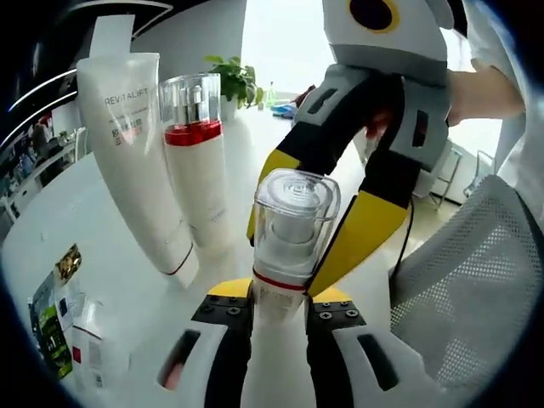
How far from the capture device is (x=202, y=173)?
0.393 ft

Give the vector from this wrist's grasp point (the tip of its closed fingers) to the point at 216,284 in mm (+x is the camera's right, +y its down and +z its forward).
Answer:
(-53, 25, 25)

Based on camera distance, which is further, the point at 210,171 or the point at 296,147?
the point at 210,171

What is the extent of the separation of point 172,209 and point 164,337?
111 mm

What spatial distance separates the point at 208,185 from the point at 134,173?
61mm

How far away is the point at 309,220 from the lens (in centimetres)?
6.1

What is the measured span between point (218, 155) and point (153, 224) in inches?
2.67

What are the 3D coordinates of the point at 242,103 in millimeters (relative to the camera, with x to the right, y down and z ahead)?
(-169, -511, 805)

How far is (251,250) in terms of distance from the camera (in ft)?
0.615

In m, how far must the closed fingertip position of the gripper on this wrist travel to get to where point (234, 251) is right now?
0.073

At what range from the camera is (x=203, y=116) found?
0.109 meters

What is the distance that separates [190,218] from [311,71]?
2.295 metres

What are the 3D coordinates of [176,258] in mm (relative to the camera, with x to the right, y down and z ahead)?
(-77, 42, 119)

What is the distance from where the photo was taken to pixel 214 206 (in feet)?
0.466

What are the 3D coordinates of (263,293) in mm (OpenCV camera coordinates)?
(-6, 45, 83)

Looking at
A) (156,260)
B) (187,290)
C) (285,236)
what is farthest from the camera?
(187,290)

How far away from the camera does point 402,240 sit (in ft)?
4.077

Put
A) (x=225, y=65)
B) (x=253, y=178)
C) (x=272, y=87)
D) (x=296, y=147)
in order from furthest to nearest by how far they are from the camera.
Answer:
(x=272, y=87) > (x=225, y=65) > (x=253, y=178) > (x=296, y=147)

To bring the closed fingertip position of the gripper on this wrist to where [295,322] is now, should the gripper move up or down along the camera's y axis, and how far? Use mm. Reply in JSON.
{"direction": "down", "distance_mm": 48}

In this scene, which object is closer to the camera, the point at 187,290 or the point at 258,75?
the point at 187,290

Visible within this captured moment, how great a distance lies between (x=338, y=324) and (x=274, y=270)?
0.038m

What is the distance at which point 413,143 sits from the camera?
58mm

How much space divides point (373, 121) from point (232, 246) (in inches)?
7.00

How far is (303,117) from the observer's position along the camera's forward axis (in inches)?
3.63

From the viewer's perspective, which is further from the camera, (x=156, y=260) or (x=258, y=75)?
(x=258, y=75)

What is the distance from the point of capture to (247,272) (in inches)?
6.47

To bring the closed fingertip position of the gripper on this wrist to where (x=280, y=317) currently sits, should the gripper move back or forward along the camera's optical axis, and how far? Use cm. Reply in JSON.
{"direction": "back", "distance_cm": 3.1}
